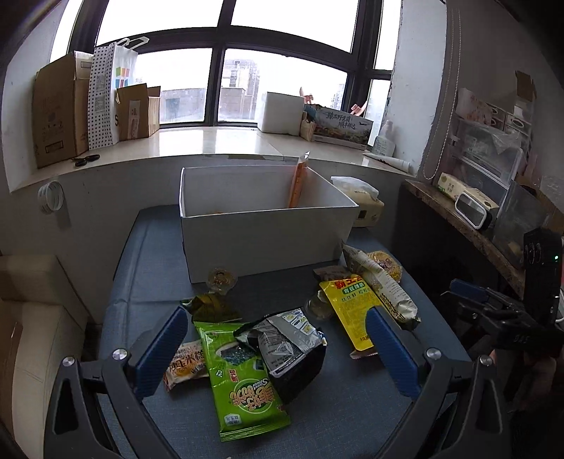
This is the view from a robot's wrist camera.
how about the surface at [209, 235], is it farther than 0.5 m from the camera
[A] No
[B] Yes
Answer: A
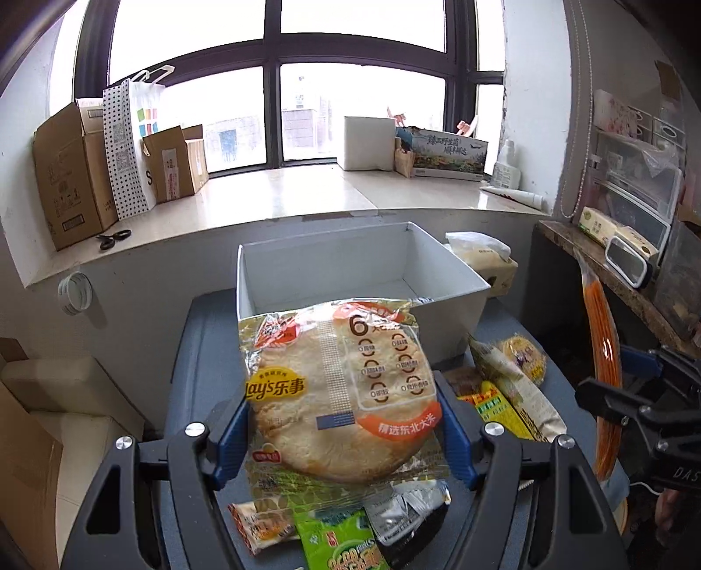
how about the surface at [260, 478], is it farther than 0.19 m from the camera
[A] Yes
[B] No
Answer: B
